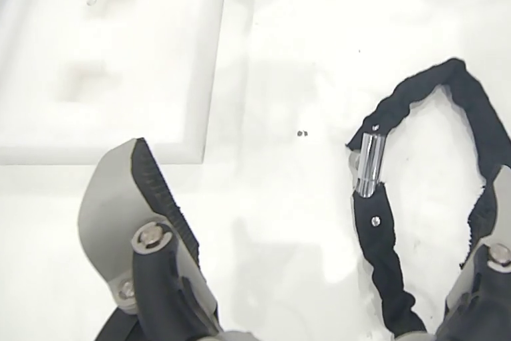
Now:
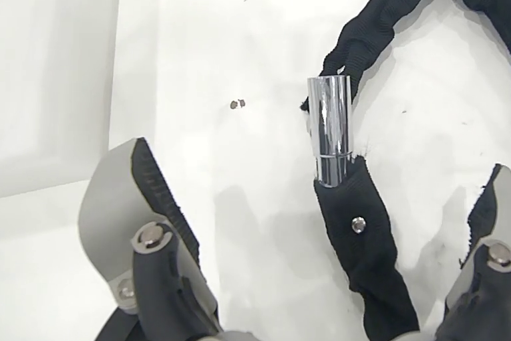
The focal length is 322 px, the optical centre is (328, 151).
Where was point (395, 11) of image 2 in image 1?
[412, 98]
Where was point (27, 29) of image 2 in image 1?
[164, 51]
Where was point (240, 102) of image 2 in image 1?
[304, 132]
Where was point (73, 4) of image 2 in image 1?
[199, 41]
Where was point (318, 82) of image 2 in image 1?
[368, 136]
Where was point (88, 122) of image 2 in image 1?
[198, 125]
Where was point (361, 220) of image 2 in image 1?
[378, 219]
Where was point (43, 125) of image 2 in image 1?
[182, 125]
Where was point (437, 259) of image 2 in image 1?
[415, 249]
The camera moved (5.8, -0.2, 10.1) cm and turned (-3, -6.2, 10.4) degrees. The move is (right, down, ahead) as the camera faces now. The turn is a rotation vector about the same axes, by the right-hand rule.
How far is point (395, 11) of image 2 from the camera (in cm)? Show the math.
In image 1: (412, 98)
Lens distortion: small
Without the rotation = (412, 98) rotated by (3, 6.2, -10.4) degrees = (438, 60)
Shift in y = 60 − 11 = 49 px
Pixels from centre = 60 − 151 = -91 px
Depth = (focal length × move down − pixels from centre × move ahead) / shift = (322 × (-0.2) − (-91) × 10.1) / 49 = (-64.4 − (-919.1)) / 49 = 854.7 / 49 = 17.4 cm
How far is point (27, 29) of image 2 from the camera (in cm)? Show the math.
In image 1: (164, 51)
Lens distortion: too large to triangulate
Estimated depth ≈ 18.6 cm
